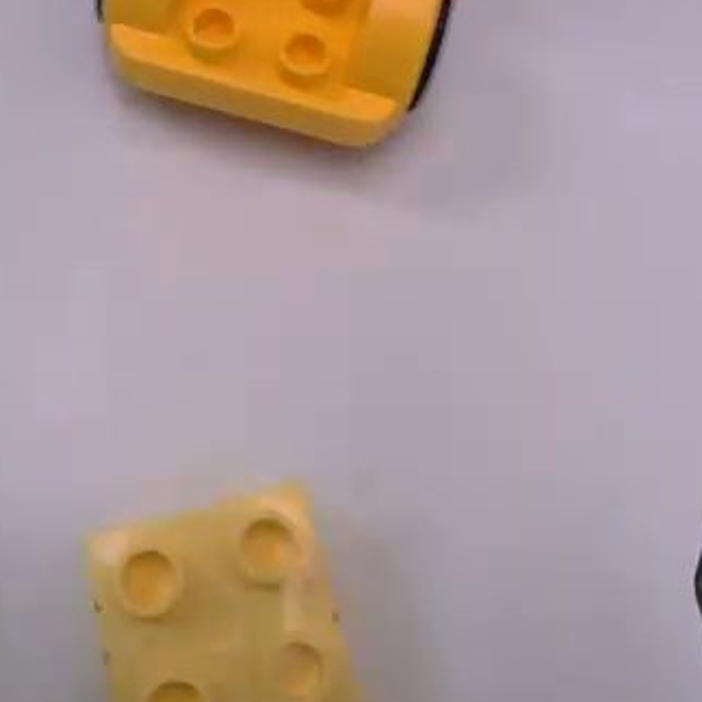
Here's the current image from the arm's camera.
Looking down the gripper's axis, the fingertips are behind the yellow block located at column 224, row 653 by 8 mm.
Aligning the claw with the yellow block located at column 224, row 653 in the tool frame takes 8 mm left and 26 mm down.
